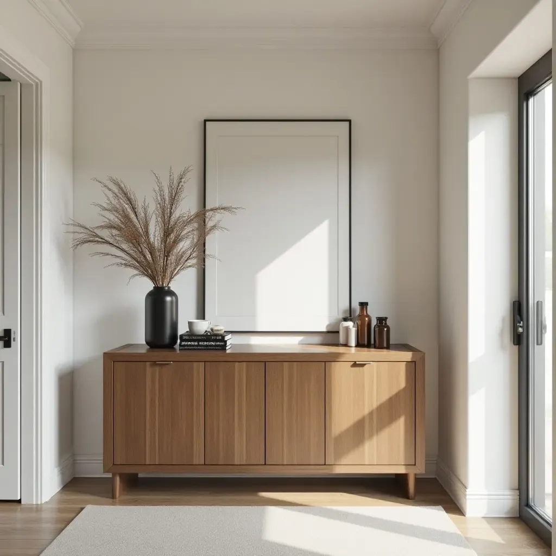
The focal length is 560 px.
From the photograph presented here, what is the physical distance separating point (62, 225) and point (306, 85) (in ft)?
5.49

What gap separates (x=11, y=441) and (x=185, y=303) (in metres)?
1.20

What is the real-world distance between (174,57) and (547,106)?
2126 mm

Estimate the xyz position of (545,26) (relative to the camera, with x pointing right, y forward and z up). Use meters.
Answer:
(1.09, 2.30, 1.02)

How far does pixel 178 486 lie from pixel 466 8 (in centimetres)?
303

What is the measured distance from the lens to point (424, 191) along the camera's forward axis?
135 inches

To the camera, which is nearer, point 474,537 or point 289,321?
point 474,537

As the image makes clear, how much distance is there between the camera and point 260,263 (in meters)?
3.41

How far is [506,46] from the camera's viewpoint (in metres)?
2.49

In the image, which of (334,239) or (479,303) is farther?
(334,239)

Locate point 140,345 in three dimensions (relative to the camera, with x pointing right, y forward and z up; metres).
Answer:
(-0.81, 3.33, -0.40)

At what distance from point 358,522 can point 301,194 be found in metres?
1.83

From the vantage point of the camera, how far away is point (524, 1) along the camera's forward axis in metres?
2.21

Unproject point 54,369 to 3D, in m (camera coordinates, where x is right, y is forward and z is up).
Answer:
(-1.25, 3.16, -0.51)

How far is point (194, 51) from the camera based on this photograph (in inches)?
135

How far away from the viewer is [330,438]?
299 cm

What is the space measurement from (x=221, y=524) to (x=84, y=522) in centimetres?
66

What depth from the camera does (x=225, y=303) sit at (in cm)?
340

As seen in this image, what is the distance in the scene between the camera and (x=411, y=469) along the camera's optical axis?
2.99 m

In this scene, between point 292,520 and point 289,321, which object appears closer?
point 292,520

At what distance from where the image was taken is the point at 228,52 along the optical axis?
11.3 feet
